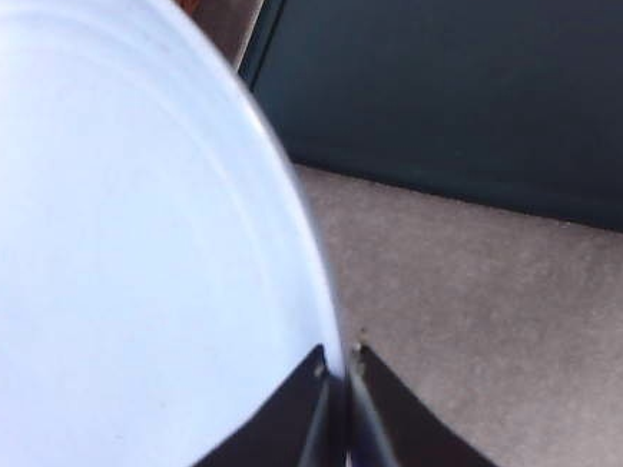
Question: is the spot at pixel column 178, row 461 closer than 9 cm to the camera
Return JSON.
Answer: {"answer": false}

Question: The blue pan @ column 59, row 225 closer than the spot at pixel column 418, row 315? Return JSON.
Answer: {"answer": true}

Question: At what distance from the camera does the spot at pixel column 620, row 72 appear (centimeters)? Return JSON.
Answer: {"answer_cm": 33.1}

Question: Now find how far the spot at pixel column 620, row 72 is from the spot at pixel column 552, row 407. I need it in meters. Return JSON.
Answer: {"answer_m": 0.176}

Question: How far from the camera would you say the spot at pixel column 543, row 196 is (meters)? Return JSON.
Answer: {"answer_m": 0.324}

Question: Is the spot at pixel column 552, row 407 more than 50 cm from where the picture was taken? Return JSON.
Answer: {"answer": false}

